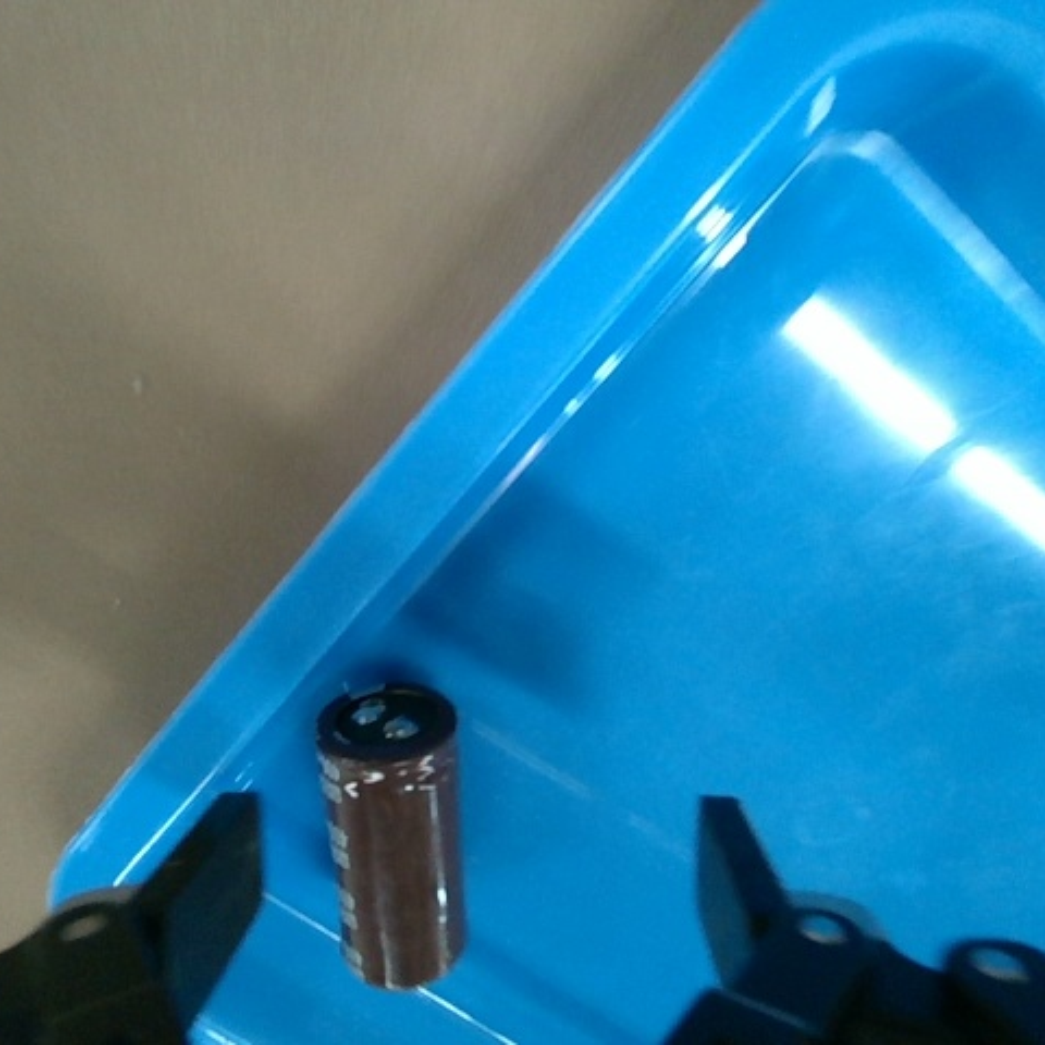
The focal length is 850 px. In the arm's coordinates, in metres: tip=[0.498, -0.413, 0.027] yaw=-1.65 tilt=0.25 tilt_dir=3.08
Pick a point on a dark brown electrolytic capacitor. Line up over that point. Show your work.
Dark brown electrolytic capacitor: at (390, 837)
Going straight down, the gripper lands at: (485, 755)
Gap right in the image ~ -0.018 m
Gap up in the image ~ 0.000 m
Image right, in the arm's axes = (cos(yaw), sin(yaw)) = (cos(-1.65), sin(-1.65)) = (-0.079, -0.997)
Image up, in the arm's axes = (-sin(yaw), cos(yaw)) = (0.997, -0.079)
Move = gap right * image right + gap up * image up = -0.018 * (-0.079, -0.997) + 0.000 * (0.997, -0.079) = (0.001, 0.018) m
Goal = tip + move = (0.498, -0.413) + (0.001, 0.018) = (0.499, -0.395) m
Distance to move = sqrt(0.001**2 + 0.018**2) = 0.018 m
Lined up before the move (within 0.02 m)? 0.018 < 0.02, so yes
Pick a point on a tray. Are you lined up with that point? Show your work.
Tray: at (874, 567)
Going straight down, the gripper lands at: (485, 755)
Gap right in the image ~ 0.083 m
Gap up in the image ~ 0.046 m
Image right, in the arm's axes = (cos(yaw), sin(yaw)) = (cos(-1.65), sin(-1.65)) = (-0.079, -0.997)
Image up, in the arm's axes = (-sin(yaw), cos(yaw)) = (0.997, -0.079)
Move = gap right * image right + gap up * image up = 0.083 * (-0.079, -0.997) + 0.046 * (0.997, -0.079) = (0.039, -0.086) m
Goal = tip + move = (0.498, -0.413) + (0.039, -0.086) = (0.537, -0.499) m
Distance to move = sqrt(0.039**2 + (-0.086)**2) = 0.094 m
Lined up (within 0.02 m)? 0.094 >= 0.02, so no
